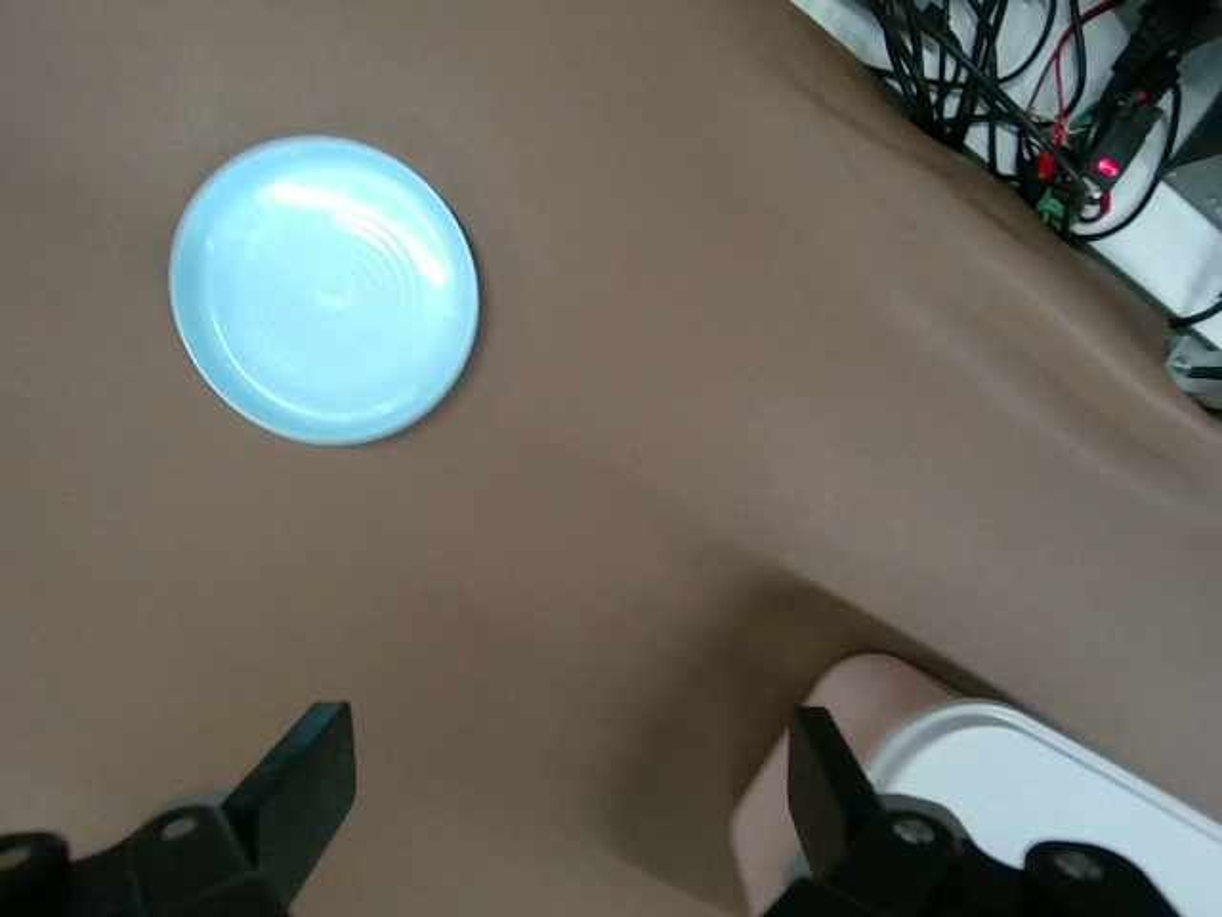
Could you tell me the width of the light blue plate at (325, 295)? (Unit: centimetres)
18.5 centimetres
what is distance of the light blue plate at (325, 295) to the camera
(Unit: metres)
0.470 metres
